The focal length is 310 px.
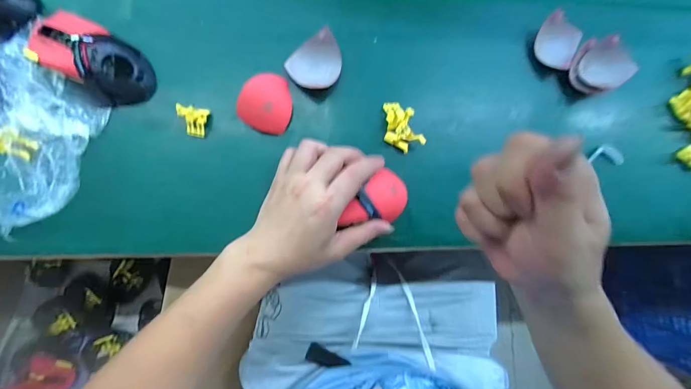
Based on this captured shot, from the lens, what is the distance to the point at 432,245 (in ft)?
1.146

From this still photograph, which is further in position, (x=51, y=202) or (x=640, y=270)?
(x=640, y=270)

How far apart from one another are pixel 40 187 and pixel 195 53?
0.208 meters

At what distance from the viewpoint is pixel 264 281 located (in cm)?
28.3

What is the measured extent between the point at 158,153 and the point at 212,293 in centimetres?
17.2

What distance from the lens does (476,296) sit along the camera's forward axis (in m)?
0.467

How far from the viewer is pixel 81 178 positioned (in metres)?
0.321

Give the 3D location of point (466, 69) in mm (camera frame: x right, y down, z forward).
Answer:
(154, -159, 397)

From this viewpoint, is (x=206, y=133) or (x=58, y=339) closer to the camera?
(x=206, y=133)

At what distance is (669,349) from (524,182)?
1205mm

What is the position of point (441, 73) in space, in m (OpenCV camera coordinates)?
(0.122, -0.154, 0.397)

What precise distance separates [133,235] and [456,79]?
416 millimetres

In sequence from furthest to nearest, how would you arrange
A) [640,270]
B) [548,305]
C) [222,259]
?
[640,270] → [222,259] → [548,305]

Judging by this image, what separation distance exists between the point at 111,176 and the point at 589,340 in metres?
0.451

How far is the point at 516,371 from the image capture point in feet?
1.535

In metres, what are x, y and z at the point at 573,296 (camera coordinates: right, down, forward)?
(0.148, 0.066, 0.203)

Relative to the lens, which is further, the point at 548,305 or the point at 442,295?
the point at 442,295

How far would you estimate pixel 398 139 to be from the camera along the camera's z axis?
13.74 inches

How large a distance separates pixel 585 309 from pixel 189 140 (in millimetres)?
386

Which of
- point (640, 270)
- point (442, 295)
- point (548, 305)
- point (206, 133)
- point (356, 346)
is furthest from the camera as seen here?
point (640, 270)

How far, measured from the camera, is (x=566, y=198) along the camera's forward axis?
0.511 ft

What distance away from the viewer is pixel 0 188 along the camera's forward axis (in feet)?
1.015

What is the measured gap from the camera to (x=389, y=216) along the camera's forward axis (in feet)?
1.093
